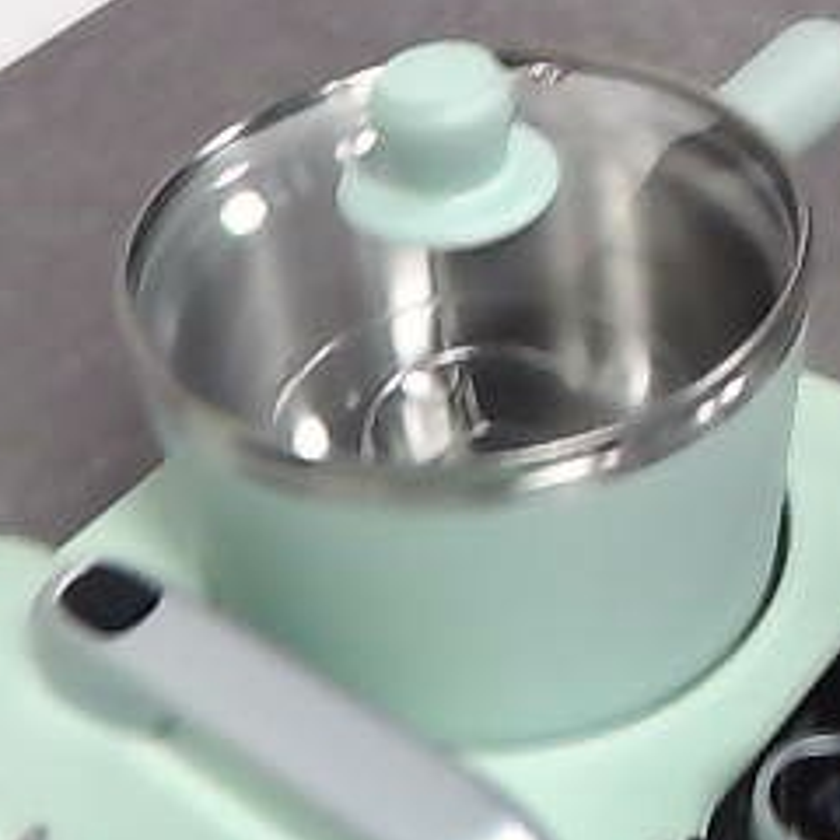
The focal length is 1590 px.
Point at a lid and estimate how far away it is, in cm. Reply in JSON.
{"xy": [586, 260], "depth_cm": 37.7}
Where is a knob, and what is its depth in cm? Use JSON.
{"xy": [834, 796], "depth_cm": 33.1}
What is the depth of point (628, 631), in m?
0.348
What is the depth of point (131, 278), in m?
0.363
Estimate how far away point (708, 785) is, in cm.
35.6
